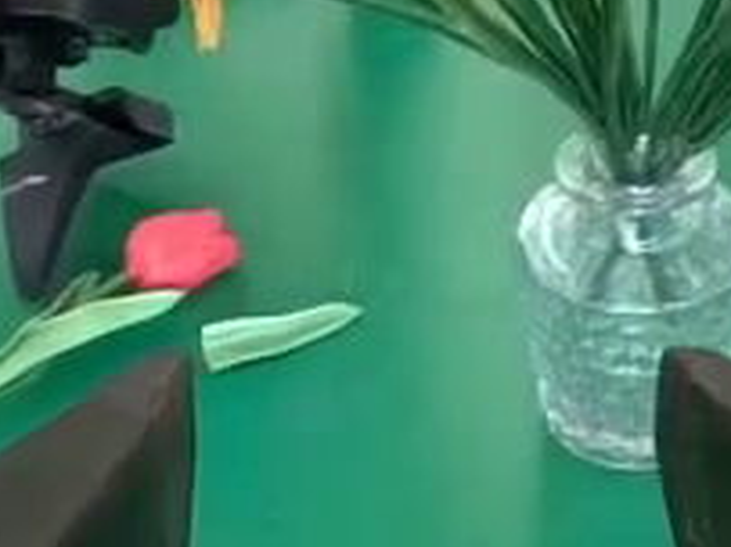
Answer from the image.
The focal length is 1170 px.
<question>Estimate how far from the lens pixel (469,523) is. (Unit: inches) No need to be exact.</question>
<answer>Roughly 15 in.</answer>
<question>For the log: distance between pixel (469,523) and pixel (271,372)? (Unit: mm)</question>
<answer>Around 104 mm, point to point.</answer>
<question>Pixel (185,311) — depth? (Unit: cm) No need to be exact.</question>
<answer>The camera is 48 cm from pixel (185,311).</answer>
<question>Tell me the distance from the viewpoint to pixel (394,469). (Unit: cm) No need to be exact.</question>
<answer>That's 41 cm.</answer>
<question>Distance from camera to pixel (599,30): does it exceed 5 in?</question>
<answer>yes</answer>
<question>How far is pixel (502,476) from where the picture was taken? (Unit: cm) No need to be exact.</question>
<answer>Estimated at 40 cm.</answer>
